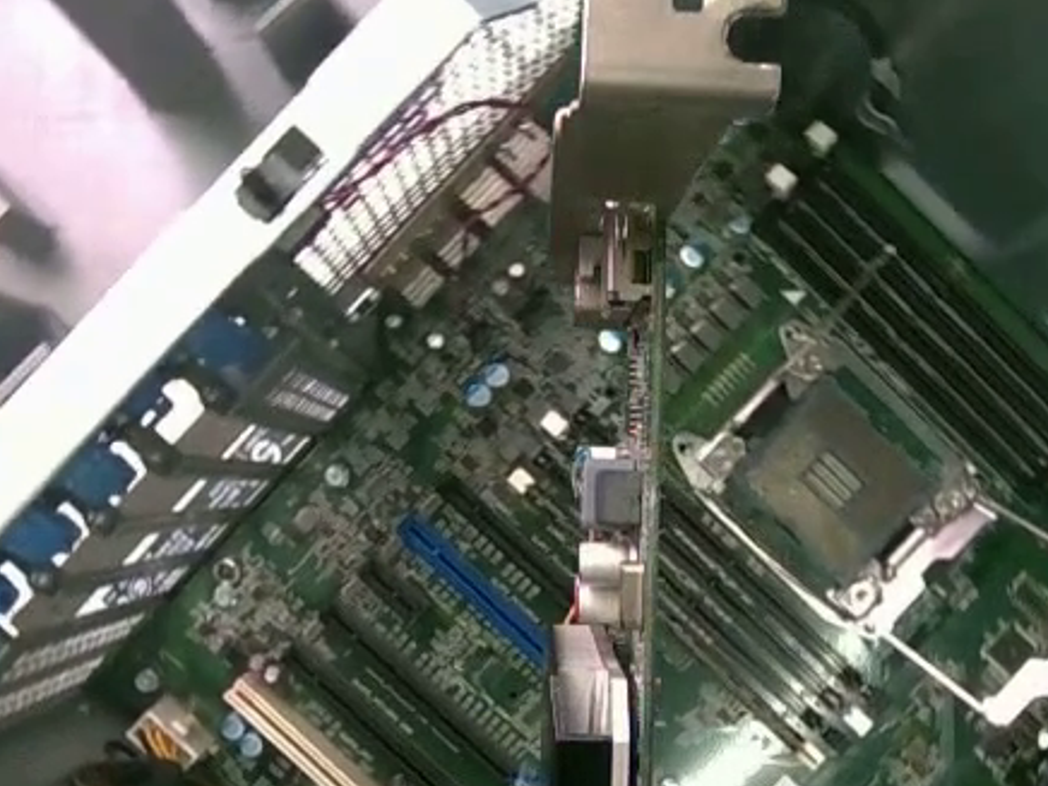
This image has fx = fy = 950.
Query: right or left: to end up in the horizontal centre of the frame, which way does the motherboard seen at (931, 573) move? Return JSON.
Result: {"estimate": "left"}
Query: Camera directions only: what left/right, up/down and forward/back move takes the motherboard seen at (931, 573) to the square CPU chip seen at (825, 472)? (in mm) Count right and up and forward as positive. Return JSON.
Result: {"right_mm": -37, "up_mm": 36, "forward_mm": 3}
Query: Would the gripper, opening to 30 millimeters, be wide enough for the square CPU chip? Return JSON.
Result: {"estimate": false}
